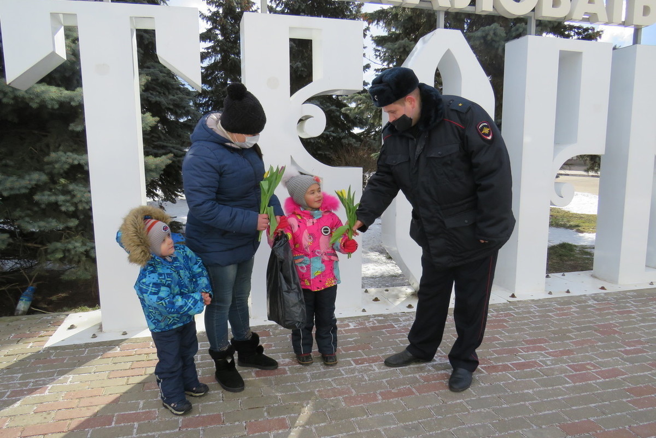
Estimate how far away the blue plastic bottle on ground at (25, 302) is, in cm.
517.2
